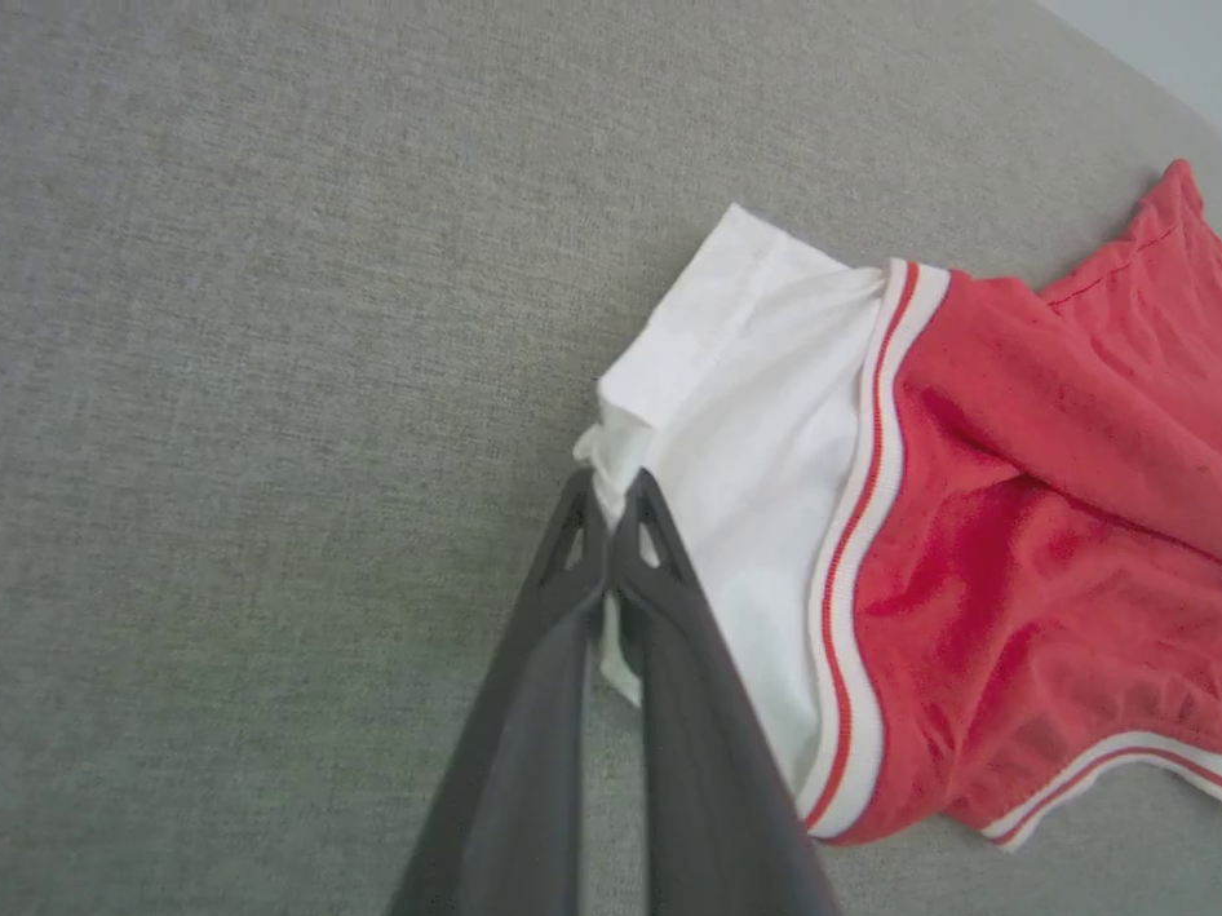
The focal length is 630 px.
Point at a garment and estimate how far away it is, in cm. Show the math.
Pixel: (1030, 505)
Opposite edges: (972, 278), (1029, 834)
Apparent span = √((1029 - 972)² + (834 - 278)²) = 559 px
Real span ≈ 16.1 cm
Distance = focal length · real span / apparent span = 630 · 16.1 / 559 = 18.1 cm
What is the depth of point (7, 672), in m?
0.107
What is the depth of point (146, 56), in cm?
14.0
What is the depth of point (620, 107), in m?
0.184
